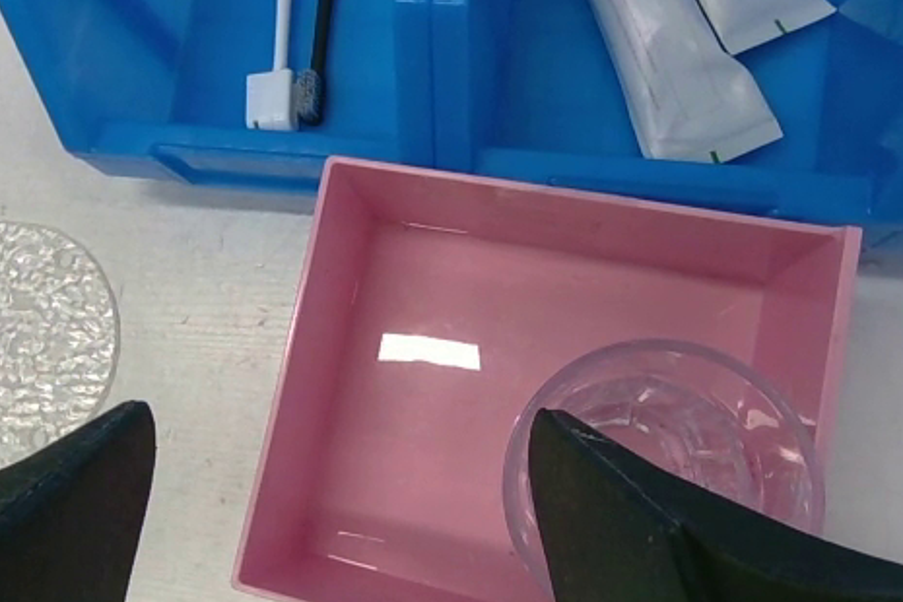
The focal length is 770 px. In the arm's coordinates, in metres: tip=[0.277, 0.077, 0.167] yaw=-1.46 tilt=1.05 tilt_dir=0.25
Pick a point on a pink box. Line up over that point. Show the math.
Pink box: pixel (455, 288)
Spot straight below the gripper: (437, 443)
Gap right in the picture ≈ 0.008 m
Gap up in the picture ≈ 0.063 m
Picture right, in the arm's axes = (cos(yaw), sin(yaw)) = (cos(-1.46), sin(-1.46)) = (0.111, -0.994)
Picture up, in the arm's axes = (-sin(yaw), cos(yaw)) = (0.994, 0.111)
Move = gap right × picture right + gap up × picture up = 0.008 × (0.111, -0.994) + 0.063 × (0.994, 0.111) = (0.064, -0.001) m
Target = tip + move = (0.277, 0.077) + (0.064, -0.001) = (0.341, 0.076) m
Length of the move = √(0.064² + (-0.001)²) = 0.064 m
Lined up before the move (within 0.02 m)? 0.064 ≥ 0.02, so no
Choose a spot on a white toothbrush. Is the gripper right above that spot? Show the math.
White toothbrush: pixel (268, 90)
Spot straight below the gripper: (437, 443)
Gap right in the picture ≈ -0.069 m
Gap up in the picture ≈ 0.151 m
Picture right, in the arm's axes = (cos(yaw), sin(yaw)) = (cos(-1.46), sin(-1.46)) = (0.111, -0.994)
Picture up, in the arm's axes = (-sin(yaw), cos(yaw)) = (0.994, 0.111)
Move = gap right × picture right + gap up × picture up = -0.069 × (0.111, -0.994) + 0.151 × (0.994, 0.111) = (0.142, 0.085) m
Target = tip + move = (0.277, 0.077) + (0.142, 0.085) = (0.419, 0.162) m
Length of the move = √(0.142² + 0.085²) = 0.165 m
Lined up (within 0.02 m)? 0.165 ≥ 0.02, so no
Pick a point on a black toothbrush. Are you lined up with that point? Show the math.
Black toothbrush: pixel (311, 80)
Spot straight below the gripper: (437, 443)
Gap right in the picture ≈ -0.050 m
Gap up in the picture ≈ 0.154 m
Picture right, in the arm's axes = (cos(yaw), sin(yaw)) = (cos(-1.46), sin(-1.46)) = (0.111, -0.994)
Picture up, in the arm's axes = (-sin(yaw), cos(yaw)) = (0.994, 0.111)
Move = gap right × picture right + gap up × picture up = -0.050 × (0.111, -0.994) + 0.154 × (0.994, 0.111) = (0.148, 0.067) m
Target = tip + move = (0.277, 0.077) + (0.148, 0.067) = (0.425, 0.144) m
Length of the move = √(0.148² + 0.067²) = 0.162 m
Lined up (within 0.02 m)? 0.162 ≥ 0.02, so no
